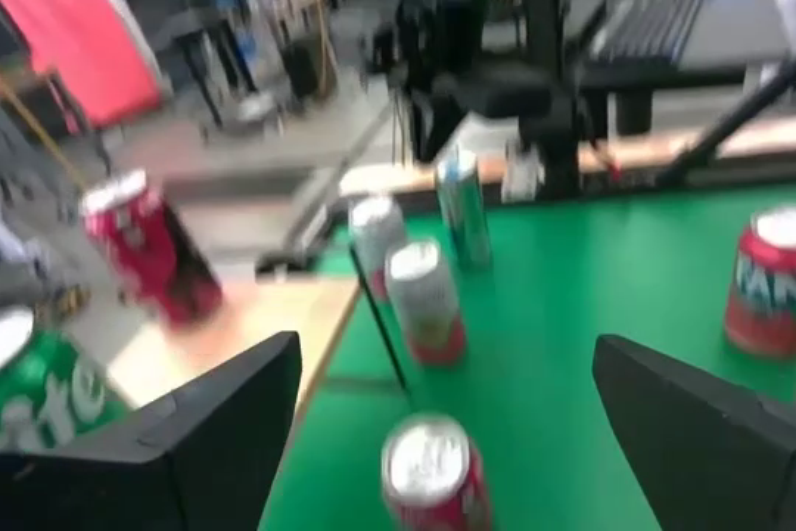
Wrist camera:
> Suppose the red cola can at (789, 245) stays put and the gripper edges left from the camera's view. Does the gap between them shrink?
no
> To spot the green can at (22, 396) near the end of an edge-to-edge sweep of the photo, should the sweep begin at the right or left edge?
right
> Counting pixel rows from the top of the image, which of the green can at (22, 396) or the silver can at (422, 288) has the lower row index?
the silver can
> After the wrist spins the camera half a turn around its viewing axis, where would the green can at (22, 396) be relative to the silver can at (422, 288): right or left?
right
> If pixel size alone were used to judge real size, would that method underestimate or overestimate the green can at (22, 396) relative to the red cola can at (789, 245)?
overestimate
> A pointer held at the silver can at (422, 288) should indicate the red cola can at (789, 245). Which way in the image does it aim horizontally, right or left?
right
